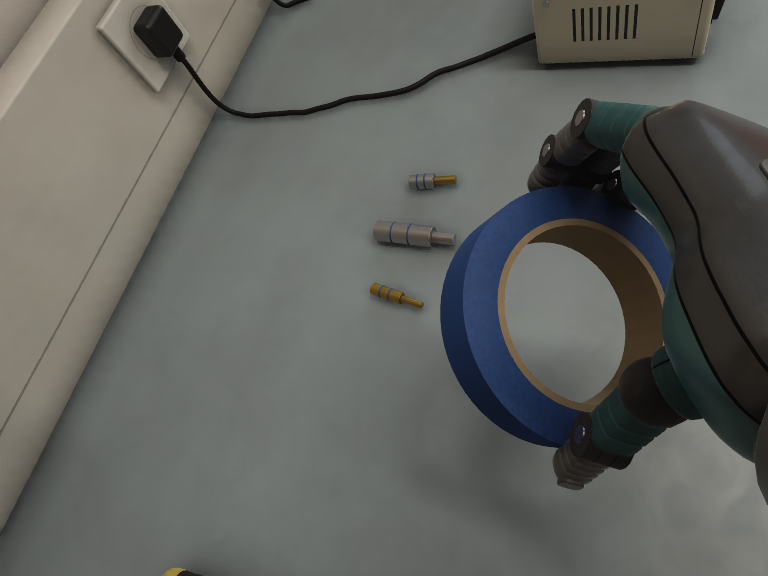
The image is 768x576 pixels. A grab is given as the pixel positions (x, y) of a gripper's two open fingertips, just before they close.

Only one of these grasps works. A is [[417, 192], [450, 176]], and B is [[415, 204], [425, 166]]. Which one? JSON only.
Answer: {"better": "B", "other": "too_narrow"}

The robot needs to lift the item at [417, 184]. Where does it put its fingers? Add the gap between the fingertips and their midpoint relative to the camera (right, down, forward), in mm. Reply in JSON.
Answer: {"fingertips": [[431, 199], [436, 169]], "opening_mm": 34, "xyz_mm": [47, -97, 510]}

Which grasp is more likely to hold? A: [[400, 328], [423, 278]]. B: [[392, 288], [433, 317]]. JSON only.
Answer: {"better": "A", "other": "finger_hits_object"}

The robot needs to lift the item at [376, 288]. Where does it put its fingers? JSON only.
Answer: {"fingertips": [[390, 315], [406, 282]]}

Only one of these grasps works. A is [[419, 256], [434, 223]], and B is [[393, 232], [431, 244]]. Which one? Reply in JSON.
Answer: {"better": "A", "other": "too_narrow"}

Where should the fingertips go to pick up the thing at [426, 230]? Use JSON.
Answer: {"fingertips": [[409, 257], [422, 219]]}

